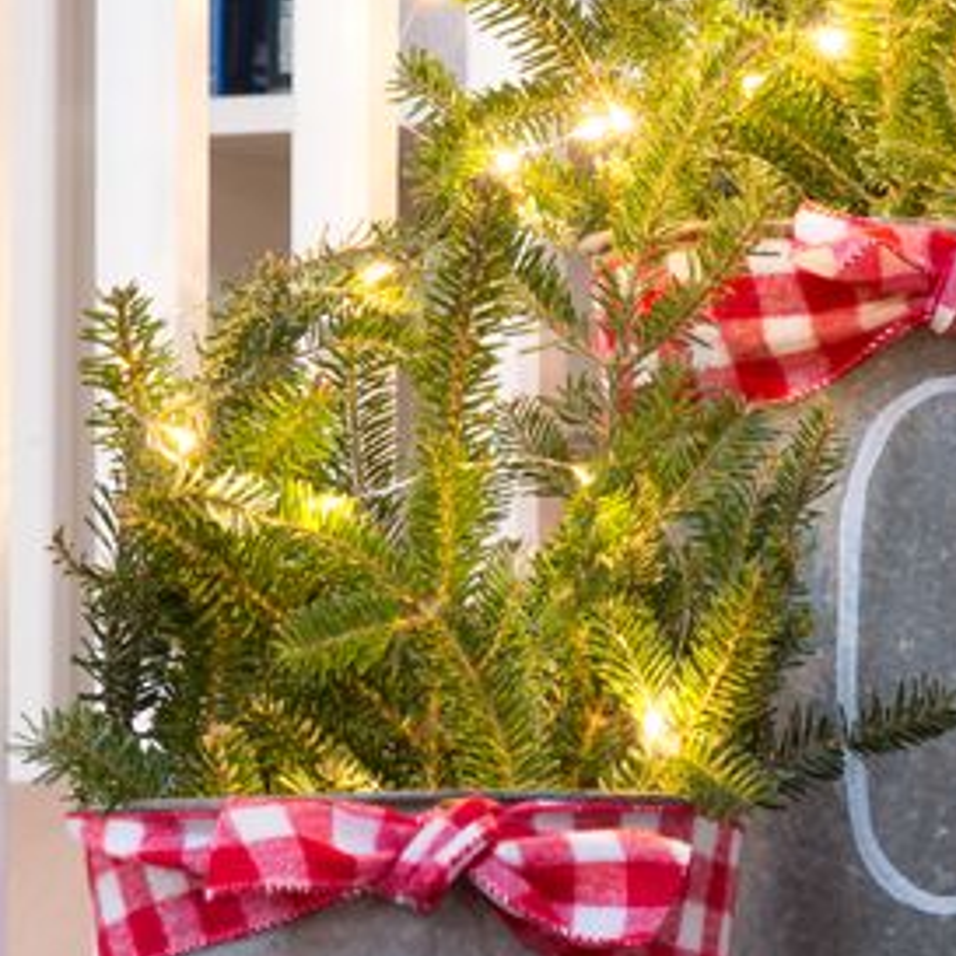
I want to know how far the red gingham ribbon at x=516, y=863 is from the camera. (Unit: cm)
Roughly 158.9 cm
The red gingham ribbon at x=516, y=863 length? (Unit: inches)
Roughly 7.1 in
